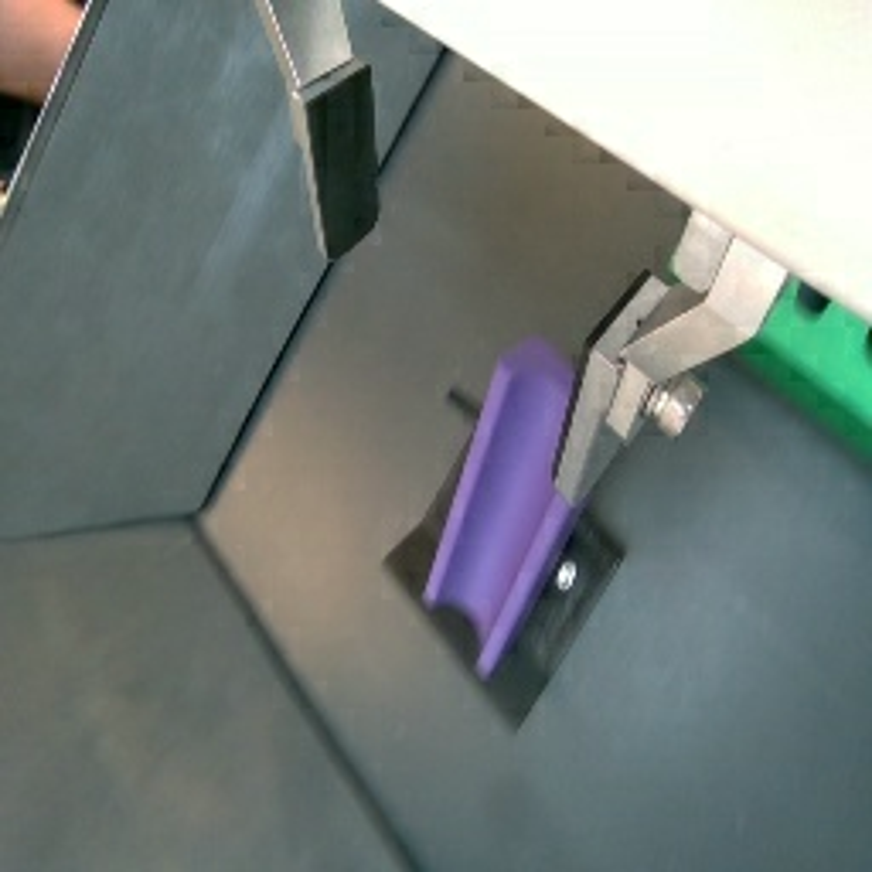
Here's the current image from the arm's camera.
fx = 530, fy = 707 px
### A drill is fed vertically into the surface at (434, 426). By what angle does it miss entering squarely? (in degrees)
0°

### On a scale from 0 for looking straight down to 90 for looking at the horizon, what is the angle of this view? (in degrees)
23°

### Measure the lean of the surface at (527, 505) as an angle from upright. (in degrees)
47°

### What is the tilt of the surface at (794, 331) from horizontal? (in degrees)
0°

